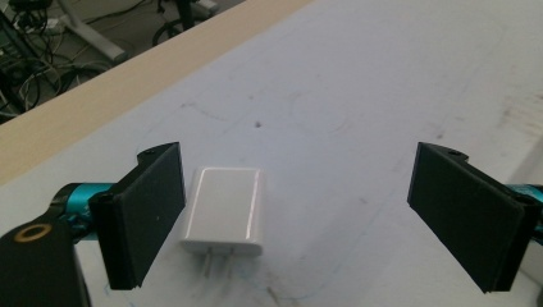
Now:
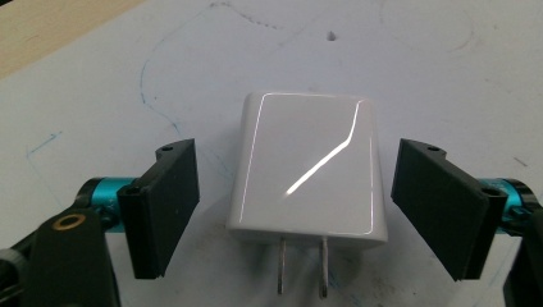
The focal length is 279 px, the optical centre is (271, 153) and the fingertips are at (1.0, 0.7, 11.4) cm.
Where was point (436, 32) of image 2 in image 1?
[323, 119]
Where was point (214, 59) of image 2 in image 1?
[182, 142]
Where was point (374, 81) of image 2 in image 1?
[282, 153]
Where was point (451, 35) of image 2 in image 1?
[333, 121]
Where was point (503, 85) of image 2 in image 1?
[361, 153]
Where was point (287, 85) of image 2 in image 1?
[227, 158]
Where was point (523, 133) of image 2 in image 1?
[367, 183]
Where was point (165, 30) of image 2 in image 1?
[152, 123]
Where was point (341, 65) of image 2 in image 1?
[262, 144]
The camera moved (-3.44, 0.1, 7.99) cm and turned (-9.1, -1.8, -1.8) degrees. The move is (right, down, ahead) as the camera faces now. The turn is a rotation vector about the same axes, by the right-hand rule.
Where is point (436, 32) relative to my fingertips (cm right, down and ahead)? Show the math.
In image 1: (323, 119)
Lens distortion: small
Corrected for the turn = (323, 119) rotated by (9.1, 1.8, 1.8) degrees = (336, 74)
Shift in x = 336 − 436 = -100 px
Pixels from centre = 336 − 271 = 65 px
Depth = (focal length × move right − pixels from centre × move ahead) ÷ shift = (279 × (-3.44) − 65 × 7.99) ÷ (-100) = (-959.76 − 519.35) ÷ (-100) = -1479.11 ÷ (-100) = 14.8 cm
Right of the camera = (x − centre x) × depth ÷ focal length = (436 − 271) × 14.8 ÷ 279 = 8.8 cm
Down from the camera = (y − centre y) × depth ÷ focal length = (32 − 153) × 14.8 ÷ 279 = -6.4 cm
Offset = (right, down, depth) − fingertips = (8.8, -6.4, 14.8) − (1.0, 0.7, 11.4) = (7.8, -7.1, 3.4) cm
Is that point where the fingertips would close? no
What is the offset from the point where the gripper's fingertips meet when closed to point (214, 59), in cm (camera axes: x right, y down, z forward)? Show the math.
In image 1: (182, 142)
Lens distortion: small
Corrected for the turn = (182, 142) rotated by (9.1, 1.8, 1.8) degrees = (191, 95)
Shift in y = 95 − 59 = 36 px
Pixels from centre = 95 − 153 = -58 px
Depth = (focal length × move down − pixels from centre × move ahead) ÷ shift = (279 × 0.1 − (-58) × 7.99) ÷ 36 = (27.9 − (-463.42)) ÷ 36 = 491.32 ÷ 36 = 13.6 cm
Right of the camera = (x − centre x) × depth ÷ focal length = (214 − 271) × 13.6 ÷ 279 = -2.8 cm
Down from the camera = (y − centre y) × depth ÷ focal length = (59 − 153) × 13.6 ÷ 279 = -4.6 cm
Offset = (right, down, depth) − fingertips = (-2.8, -4.6, 13.6) − (1.0, 0.7, 11.4) = (-3.8, -5.3, 2.2) cm
Is that point where the fingertips would close? no
